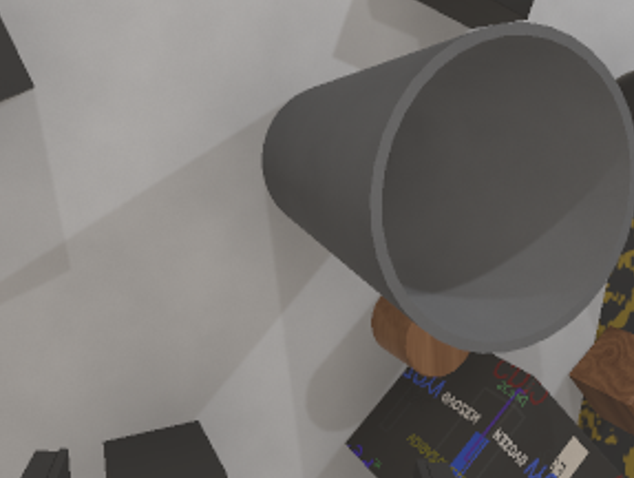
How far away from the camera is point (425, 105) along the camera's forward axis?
0.223 m

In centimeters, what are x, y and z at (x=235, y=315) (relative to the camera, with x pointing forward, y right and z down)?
(24.5, -3.3, 2.9)

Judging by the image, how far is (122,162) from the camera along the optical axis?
0.213 m

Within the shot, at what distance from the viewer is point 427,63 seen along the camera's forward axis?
0.464 ft

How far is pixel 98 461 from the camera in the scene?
0.762 ft

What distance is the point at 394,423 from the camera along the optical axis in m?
0.269

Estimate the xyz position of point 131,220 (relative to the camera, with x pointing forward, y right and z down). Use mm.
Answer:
(218, -68, -7)

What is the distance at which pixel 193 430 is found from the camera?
24.0 centimetres

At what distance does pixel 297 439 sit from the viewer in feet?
0.883

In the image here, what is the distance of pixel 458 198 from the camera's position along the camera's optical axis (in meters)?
0.225
